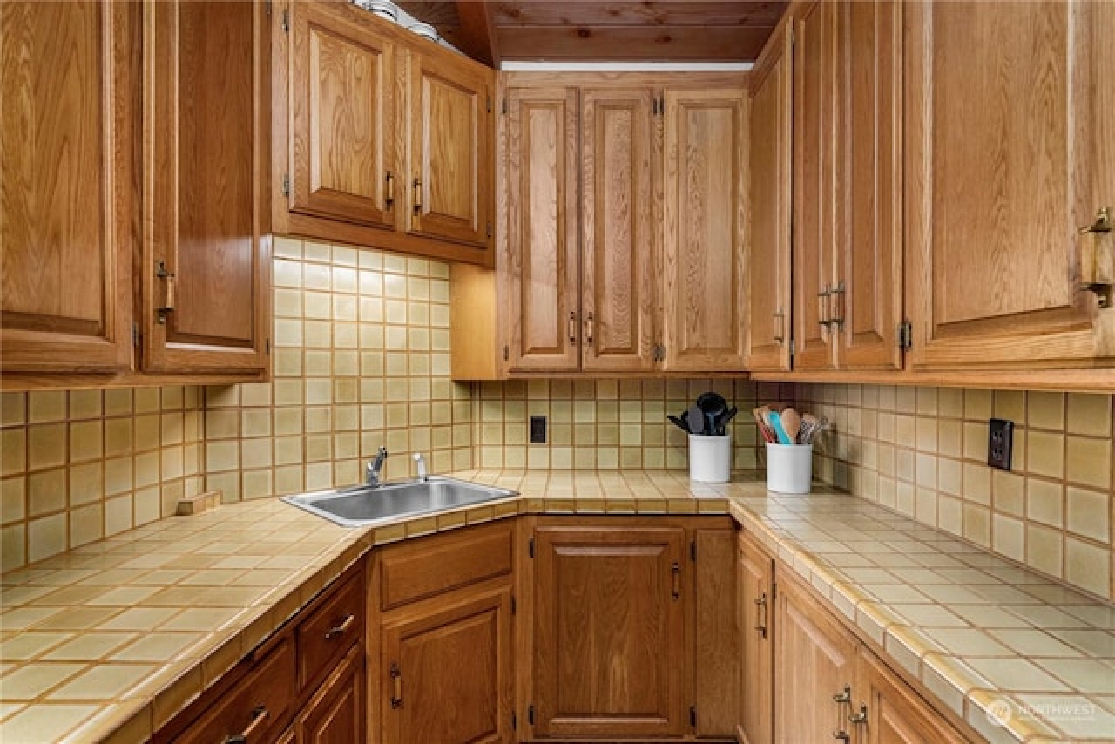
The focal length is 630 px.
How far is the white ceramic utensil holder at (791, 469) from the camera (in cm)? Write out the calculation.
Edges: (789, 444), (789, 495)
Actual size ~ 16.0 cm
Size in pixels = 495 - 444 = 51 px
Depth = focal length * actual size / size in pixels = 630 * 16.0 / 51 = 197.6 cm
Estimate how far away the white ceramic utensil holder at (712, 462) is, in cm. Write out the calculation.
Edges: (709, 435), (709, 484)
Actual size ~ 17.2 cm
Size in pixels = 484 - 435 = 49 px
Depth = focal length * actual size / size in pixels = 630 * 17.2 / 49 = 221.1 cm
